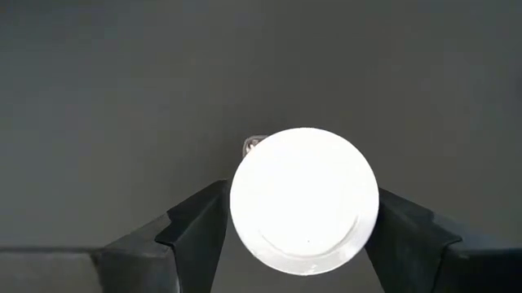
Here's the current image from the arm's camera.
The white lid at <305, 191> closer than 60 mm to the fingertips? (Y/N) Y
